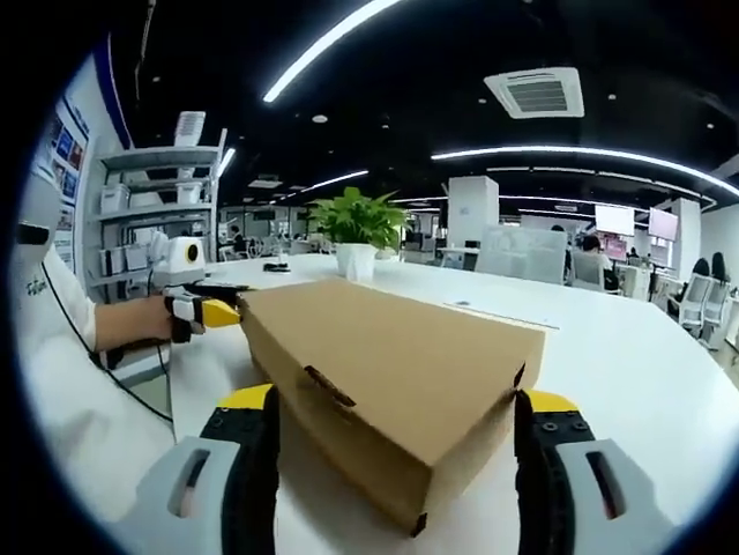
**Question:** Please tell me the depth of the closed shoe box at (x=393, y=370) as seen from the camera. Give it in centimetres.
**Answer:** 10.8 centimetres

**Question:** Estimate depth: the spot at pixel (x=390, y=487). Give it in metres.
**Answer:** 0.068 metres

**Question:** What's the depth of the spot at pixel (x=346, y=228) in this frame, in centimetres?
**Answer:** 82.7 centimetres

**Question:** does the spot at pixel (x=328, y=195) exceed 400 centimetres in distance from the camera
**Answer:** yes

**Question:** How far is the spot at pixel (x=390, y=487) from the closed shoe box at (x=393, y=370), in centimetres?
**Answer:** 5.5 centimetres

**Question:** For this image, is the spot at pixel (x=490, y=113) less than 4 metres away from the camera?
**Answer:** yes

